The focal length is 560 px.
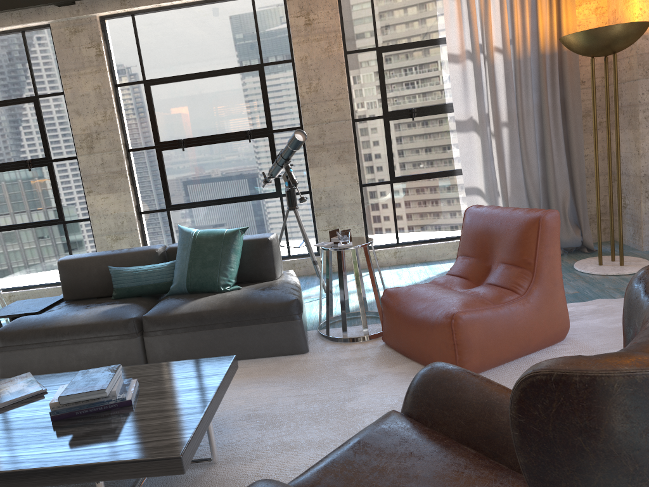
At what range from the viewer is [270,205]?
5.58 metres

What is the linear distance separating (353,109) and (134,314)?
2876 millimetres

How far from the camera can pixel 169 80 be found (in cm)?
539

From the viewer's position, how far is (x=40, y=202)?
570 cm

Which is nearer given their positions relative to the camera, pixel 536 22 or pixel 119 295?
pixel 119 295

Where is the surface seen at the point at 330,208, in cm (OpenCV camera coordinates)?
(6, -34, 547)

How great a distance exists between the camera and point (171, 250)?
4089 millimetres

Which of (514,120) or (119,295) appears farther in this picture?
(514,120)

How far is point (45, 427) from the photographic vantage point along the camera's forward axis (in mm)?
2246

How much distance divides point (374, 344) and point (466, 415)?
6.25 ft

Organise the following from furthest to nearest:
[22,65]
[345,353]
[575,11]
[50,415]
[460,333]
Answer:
[22,65] > [575,11] > [345,353] > [460,333] > [50,415]

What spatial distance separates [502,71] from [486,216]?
2.17 meters

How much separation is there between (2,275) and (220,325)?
11.8 ft

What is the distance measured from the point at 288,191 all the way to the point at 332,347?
1.72m

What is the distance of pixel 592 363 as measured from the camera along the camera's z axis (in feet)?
2.60

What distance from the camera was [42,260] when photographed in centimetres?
581

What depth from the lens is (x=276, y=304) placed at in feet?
11.5

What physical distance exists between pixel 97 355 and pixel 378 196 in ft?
9.79

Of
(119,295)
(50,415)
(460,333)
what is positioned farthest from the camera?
(119,295)

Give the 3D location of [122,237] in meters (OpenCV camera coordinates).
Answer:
(-2.03, -0.06, 5.64)

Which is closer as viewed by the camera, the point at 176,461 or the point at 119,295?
the point at 176,461

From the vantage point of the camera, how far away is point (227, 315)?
351cm

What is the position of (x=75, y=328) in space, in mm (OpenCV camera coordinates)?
(-1597, 546, 3599)
